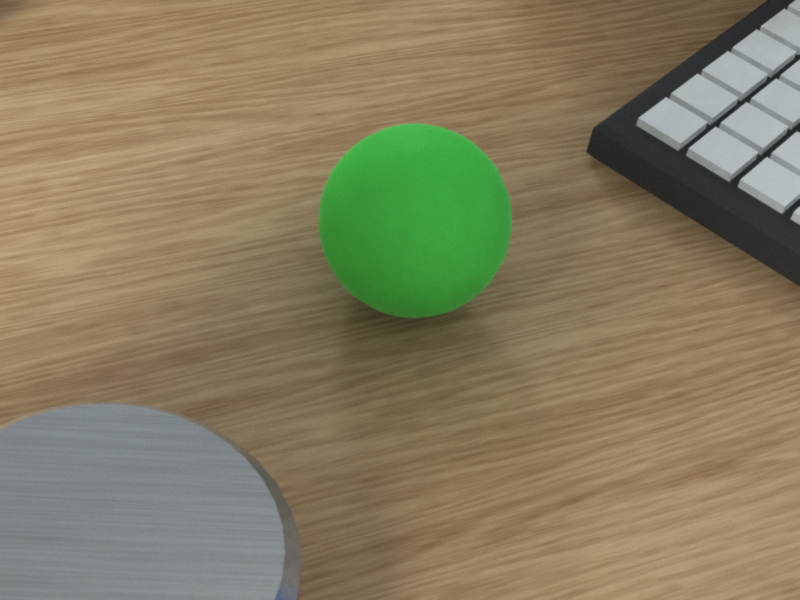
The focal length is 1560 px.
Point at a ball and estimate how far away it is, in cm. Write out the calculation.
Location: (415, 220)
Opposite edges: (415, 124), (415, 317)
Span in pixels = 317 - 124 = 193 px
True span: about 5.1 cm
Distance = focal length * true span / span in pixels = 1560 * 5.1 / 193 = 41.2 cm
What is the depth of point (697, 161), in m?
0.480
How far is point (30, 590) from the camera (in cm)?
31.9
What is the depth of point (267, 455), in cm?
39.6
